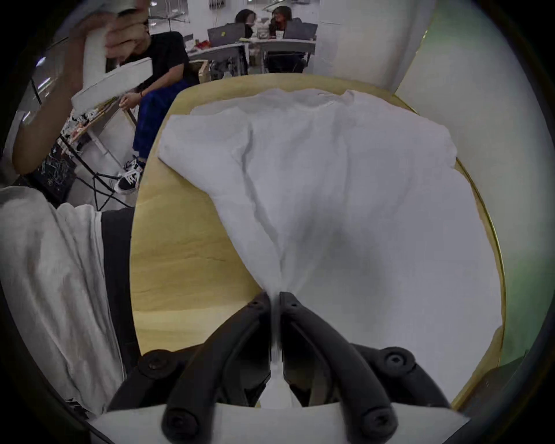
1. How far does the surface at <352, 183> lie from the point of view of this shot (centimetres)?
The camera is 15.5 cm from the surface at <352, 183>.
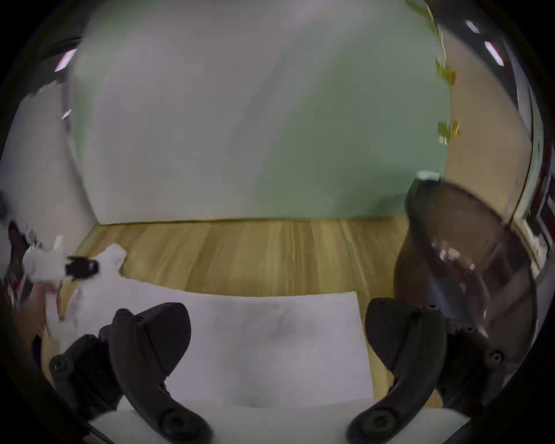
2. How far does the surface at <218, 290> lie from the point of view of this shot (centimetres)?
The camera is 24.5 cm from the surface at <218, 290>.
